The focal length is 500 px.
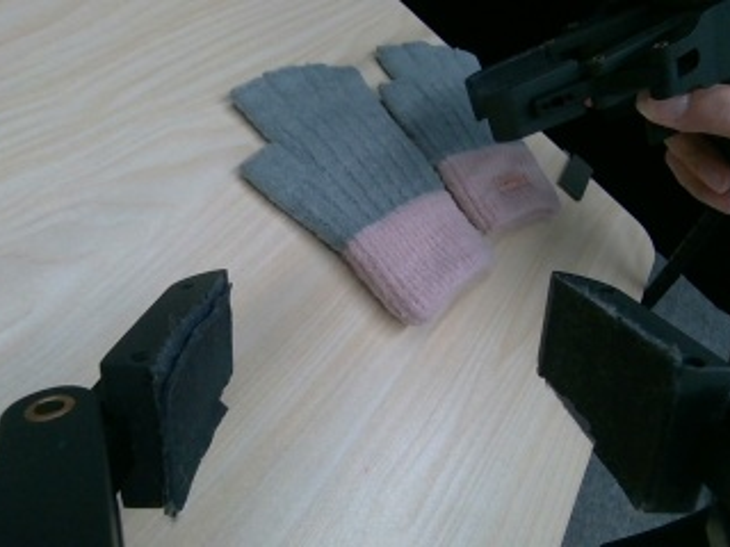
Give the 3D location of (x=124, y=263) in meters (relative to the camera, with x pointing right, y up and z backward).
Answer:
(-0.098, 0.004, -0.197)

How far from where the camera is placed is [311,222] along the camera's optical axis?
238 millimetres

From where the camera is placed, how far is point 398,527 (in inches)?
7.75

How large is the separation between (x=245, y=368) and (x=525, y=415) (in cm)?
14.2

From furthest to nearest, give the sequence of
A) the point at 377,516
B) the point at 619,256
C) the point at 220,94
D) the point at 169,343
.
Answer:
the point at 619,256
the point at 220,94
the point at 377,516
the point at 169,343

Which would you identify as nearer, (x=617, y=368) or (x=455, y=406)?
(x=617, y=368)

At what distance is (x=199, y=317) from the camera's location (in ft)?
0.275

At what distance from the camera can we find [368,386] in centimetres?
22.0

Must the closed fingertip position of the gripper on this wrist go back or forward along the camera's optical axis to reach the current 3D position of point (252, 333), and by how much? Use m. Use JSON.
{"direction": "forward", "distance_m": 0.093}

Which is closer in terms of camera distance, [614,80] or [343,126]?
[614,80]

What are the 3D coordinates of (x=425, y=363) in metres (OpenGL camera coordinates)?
(0.029, -0.043, -0.239)

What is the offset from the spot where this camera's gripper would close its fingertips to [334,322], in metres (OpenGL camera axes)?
(-0.019, -0.015, -0.113)

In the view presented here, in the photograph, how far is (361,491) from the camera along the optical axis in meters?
0.197

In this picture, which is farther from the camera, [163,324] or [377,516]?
[377,516]

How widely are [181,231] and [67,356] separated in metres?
0.069

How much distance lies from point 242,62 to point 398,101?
9.6 centimetres

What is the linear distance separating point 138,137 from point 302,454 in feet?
0.526

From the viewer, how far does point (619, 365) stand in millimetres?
81

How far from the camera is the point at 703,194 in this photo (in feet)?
0.839

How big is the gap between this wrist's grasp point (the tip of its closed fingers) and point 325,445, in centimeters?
10.7

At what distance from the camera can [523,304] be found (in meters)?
0.287

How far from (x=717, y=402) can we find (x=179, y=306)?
82mm

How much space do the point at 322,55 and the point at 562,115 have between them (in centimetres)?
16.4

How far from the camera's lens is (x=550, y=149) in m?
0.377

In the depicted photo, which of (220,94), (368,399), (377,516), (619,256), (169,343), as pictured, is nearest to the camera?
(169,343)

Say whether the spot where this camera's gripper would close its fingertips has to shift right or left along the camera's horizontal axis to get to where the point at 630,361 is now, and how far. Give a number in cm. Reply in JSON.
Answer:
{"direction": "right", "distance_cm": 3.7}

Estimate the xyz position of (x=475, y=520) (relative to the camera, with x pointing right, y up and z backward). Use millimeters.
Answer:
(47, -106, -212)
